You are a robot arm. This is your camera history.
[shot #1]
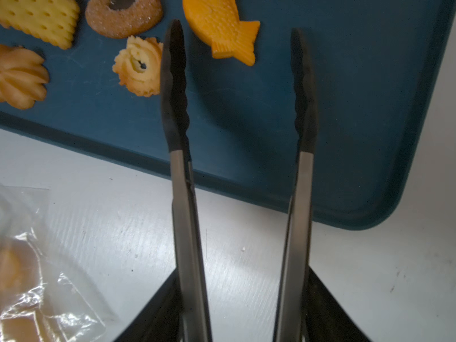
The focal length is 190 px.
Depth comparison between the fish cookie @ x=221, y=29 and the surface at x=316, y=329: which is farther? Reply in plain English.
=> Looking at the fish cookie @ x=221, y=29 and the surface at x=316, y=329, the one further back is the fish cookie @ x=221, y=29.
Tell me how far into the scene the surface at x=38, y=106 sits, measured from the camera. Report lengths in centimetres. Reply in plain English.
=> The depth of the surface at x=38, y=106 is 15.9 centimeters.
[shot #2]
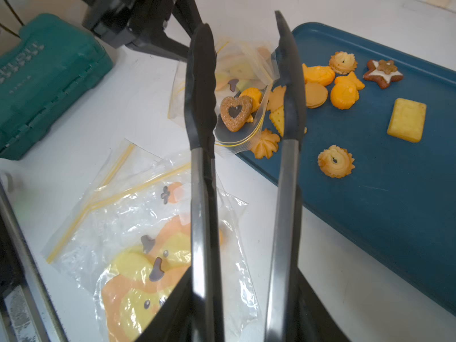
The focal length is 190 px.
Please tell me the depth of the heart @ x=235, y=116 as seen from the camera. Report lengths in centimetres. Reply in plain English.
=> The heart @ x=235, y=116 lies at roughly 25.3 centimeters from the camera.
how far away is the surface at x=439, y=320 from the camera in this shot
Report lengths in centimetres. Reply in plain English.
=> The image puts the surface at x=439, y=320 at a depth of 17.3 centimeters.
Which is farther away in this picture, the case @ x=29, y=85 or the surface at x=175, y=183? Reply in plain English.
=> Of the case @ x=29, y=85 and the surface at x=175, y=183, the more distant from the viewpoint is the case @ x=29, y=85.
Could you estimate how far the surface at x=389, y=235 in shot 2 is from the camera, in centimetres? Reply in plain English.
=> Along the camera's viewing axis, the surface at x=389, y=235 in shot 2 is 20.1 centimeters out.
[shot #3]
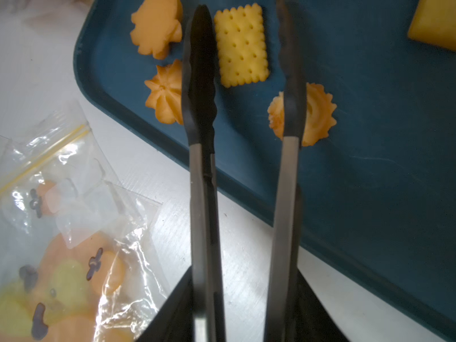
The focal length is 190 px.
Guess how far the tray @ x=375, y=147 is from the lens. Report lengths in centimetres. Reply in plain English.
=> In this image, the depth of the tray @ x=375, y=147 is roughly 12.1 centimeters.
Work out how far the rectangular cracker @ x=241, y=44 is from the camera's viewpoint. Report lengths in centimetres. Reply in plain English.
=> The image puts the rectangular cracker @ x=241, y=44 at a depth of 12.6 centimeters.
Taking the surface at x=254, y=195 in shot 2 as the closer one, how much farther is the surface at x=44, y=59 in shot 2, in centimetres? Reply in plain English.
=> Subtracting the depth of the surface at x=254, y=195 in shot 2 from that of the surface at x=44, y=59 in shot 2 gives 10.6 centimeters.
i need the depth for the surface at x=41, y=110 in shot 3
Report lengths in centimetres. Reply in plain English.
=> In camera coordinates, the surface at x=41, y=110 in shot 3 has a depth of 17.1 centimeters.
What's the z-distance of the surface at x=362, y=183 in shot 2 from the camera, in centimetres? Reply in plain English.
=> The distance between the lens and the surface at x=362, y=183 in shot 2 is 22.5 centimeters.
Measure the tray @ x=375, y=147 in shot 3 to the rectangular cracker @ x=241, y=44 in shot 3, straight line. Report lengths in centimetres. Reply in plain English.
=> distance from the tray @ x=375, y=147 in shot 3 to the rectangular cracker @ x=241, y=44 in shot 3 is roughly 11.0 centimeters
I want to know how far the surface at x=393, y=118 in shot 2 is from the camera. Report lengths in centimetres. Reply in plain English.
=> Along the camera's viewing axis, the surface at x=393, y=118 in shot 2 is 23.8 centimeters out.
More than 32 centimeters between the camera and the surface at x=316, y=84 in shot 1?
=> no
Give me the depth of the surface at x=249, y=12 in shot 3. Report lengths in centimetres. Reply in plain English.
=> The camera is separated from the surface at x=249, y=12 in shot 3 by 12.4 centimeters.
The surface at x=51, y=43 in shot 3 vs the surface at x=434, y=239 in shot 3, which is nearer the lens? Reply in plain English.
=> Comparing the surface at x=51, y=43 in shot 3 with the surface at x=434, y=239 in shot 3, the nearer to the camera is the surface at x=434, y=239 in shot 3.
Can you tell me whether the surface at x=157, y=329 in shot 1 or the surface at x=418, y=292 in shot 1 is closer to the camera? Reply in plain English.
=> Looking at the surface at x=157, y=329 in shot 1 and the surface at x=418, y=292 in shot 1, what sits nearer the lens is the surface at x=157, y=329 in shot 1.
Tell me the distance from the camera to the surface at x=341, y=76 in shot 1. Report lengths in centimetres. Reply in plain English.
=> The surface at x=341, y=76 in shot 1 is at a depth of 14.6 centimeters.
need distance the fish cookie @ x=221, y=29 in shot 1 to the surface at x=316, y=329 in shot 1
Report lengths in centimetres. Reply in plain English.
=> Between the fish cookie @ x=221, y=29 in shot 1 and the surface at x=316, y=329 in shot 1, the distance is 16.6 centimeters.
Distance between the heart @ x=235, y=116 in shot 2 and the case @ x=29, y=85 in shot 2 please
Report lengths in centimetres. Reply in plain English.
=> The real-world distance between the heart @ x=235, y=116 in shot 2 and the case @ x=29, y=85 in shot 2 is approximately 35.3 centimeters.
